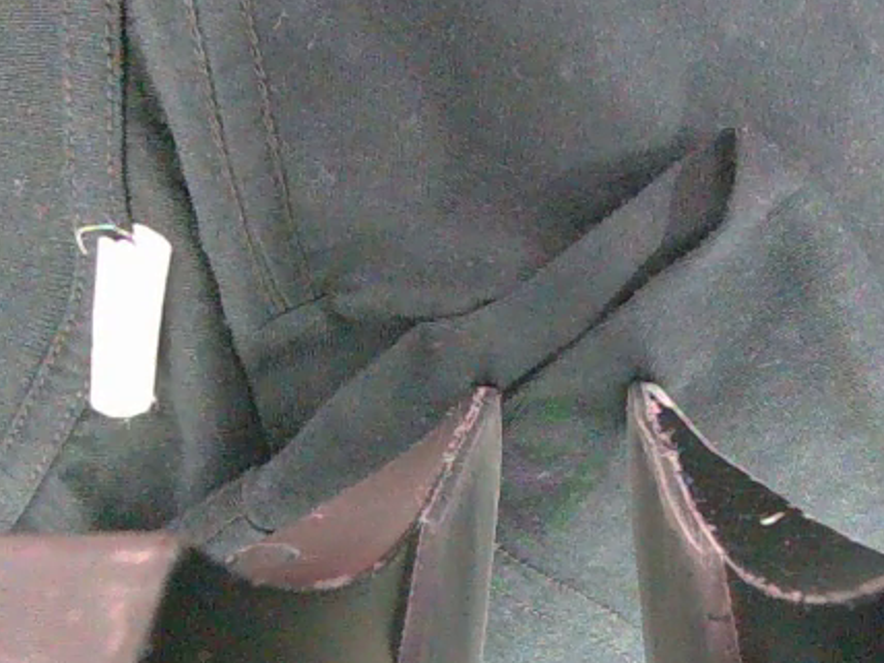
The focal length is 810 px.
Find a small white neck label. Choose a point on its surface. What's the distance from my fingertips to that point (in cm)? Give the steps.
Where the fingertips would meet: pixel (561, 403), depth ≈ 14.9 cm
Small white neck label: pixel (129, 267), depth ≈ 12.9 cm
Ahead = object depth − fingertip depth = 12.9 − 14.9 = -2.0 cm
Right of the fingertips ≈ -7.0 cm
Down from the fingertips ≈ -2.4 cm
Distance = √(ahead² + right² + down²) = √((-2.0)² + (-7.0)² + (-2.4)²) = 7.7 cm
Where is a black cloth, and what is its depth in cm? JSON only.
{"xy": [785, 112], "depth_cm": 13.4}
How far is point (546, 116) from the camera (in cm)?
13.0
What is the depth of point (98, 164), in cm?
12.6
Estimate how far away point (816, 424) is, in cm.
14.9
